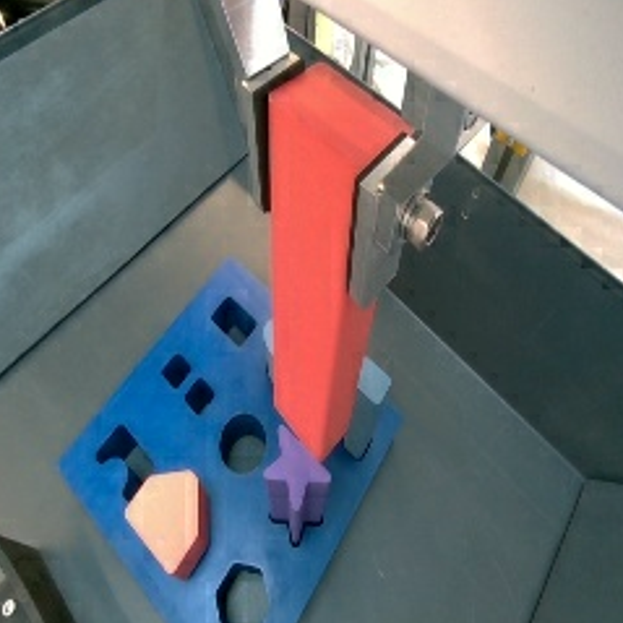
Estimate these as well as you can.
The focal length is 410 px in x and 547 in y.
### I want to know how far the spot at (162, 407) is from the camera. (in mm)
Approx. 384 millimetres

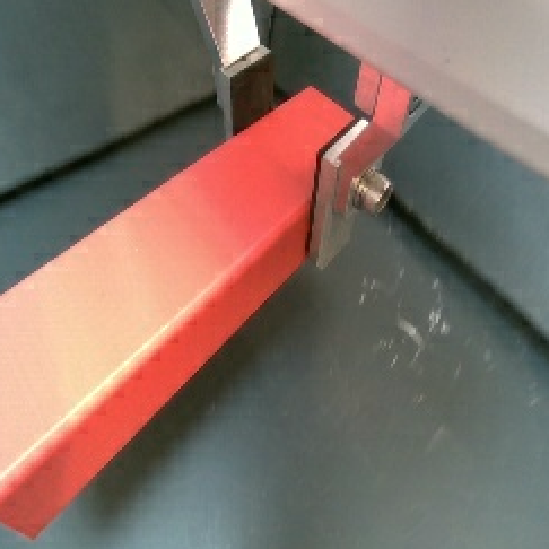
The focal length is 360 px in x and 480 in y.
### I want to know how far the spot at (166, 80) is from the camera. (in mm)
Approx. 228 millimetres

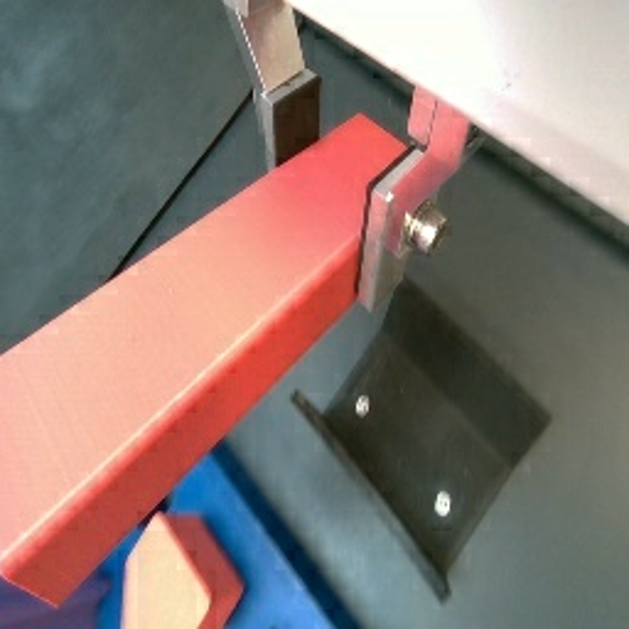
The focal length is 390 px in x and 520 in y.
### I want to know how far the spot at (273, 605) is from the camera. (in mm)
Approx. 240 millimetres

